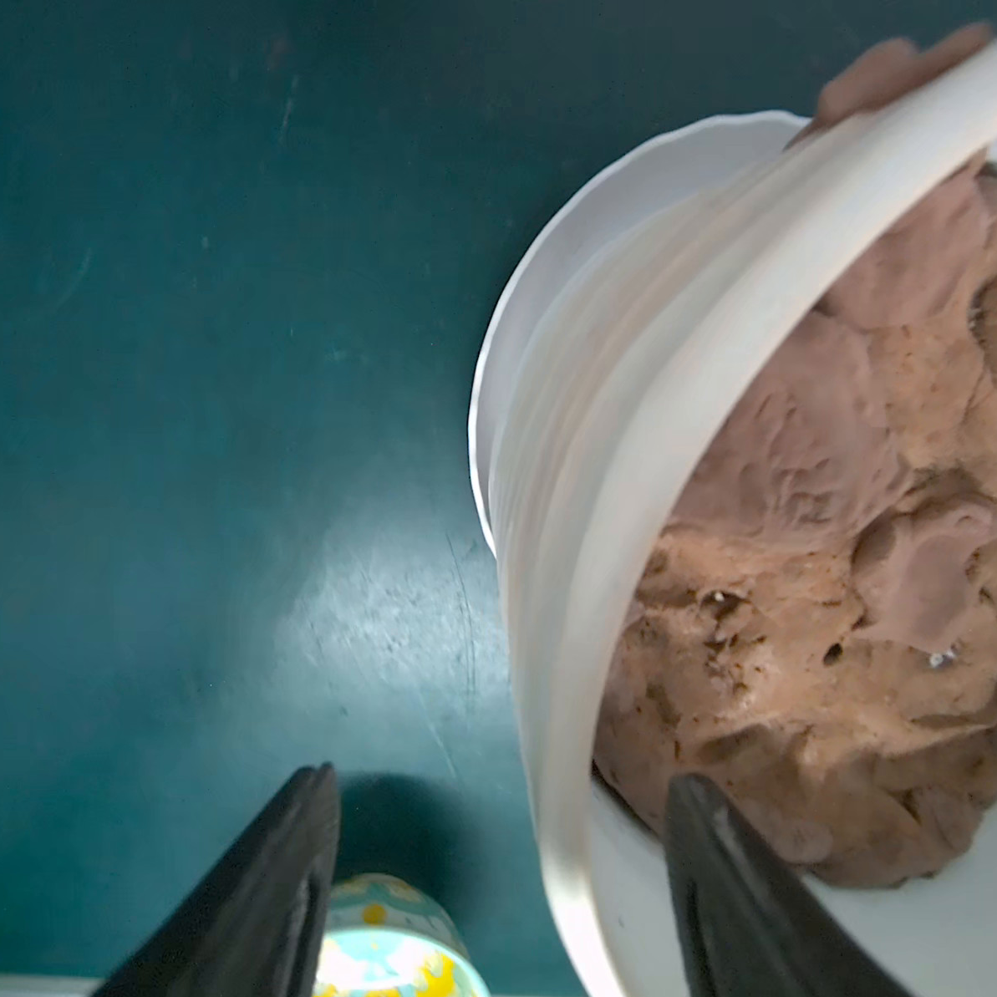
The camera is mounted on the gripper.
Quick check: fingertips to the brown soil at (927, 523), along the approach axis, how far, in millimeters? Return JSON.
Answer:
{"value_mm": 52}
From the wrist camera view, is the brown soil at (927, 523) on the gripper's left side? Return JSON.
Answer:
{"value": false}
